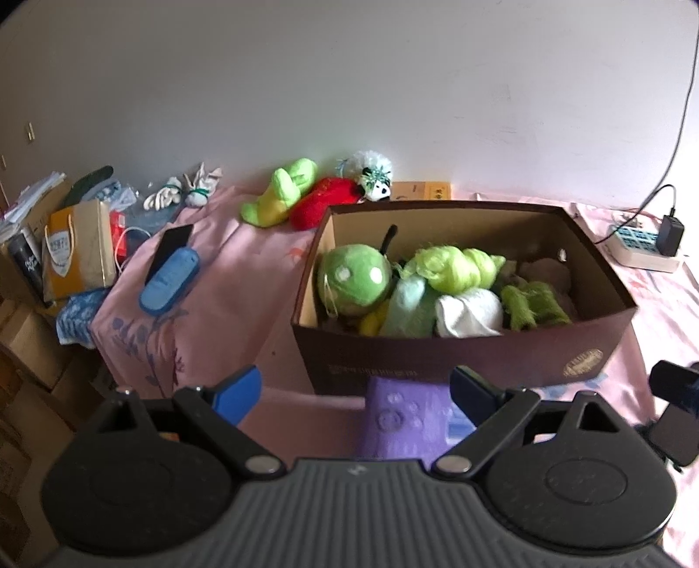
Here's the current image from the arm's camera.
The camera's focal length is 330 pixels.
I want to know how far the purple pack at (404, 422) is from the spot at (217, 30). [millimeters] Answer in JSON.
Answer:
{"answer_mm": 814}
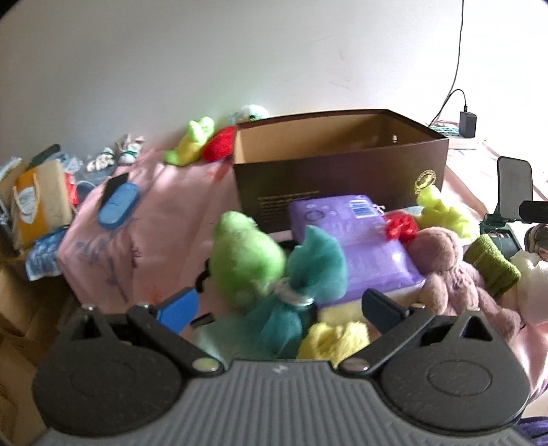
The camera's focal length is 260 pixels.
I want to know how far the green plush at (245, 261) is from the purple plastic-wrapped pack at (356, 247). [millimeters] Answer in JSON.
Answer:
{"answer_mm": 101}
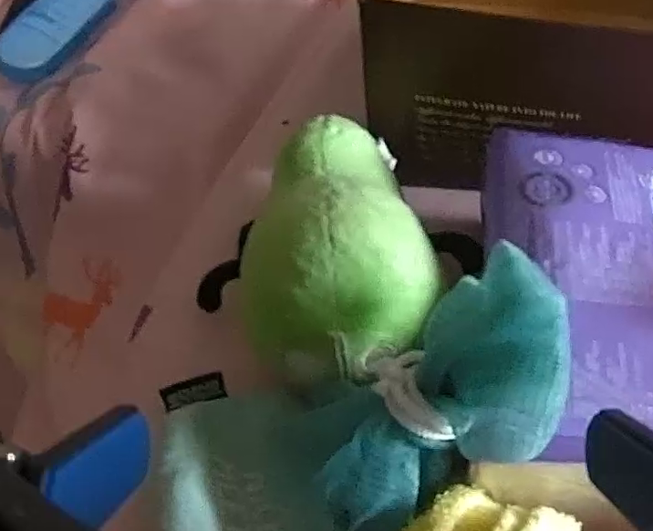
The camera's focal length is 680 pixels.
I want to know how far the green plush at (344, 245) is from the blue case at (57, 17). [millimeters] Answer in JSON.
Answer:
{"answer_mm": 414}
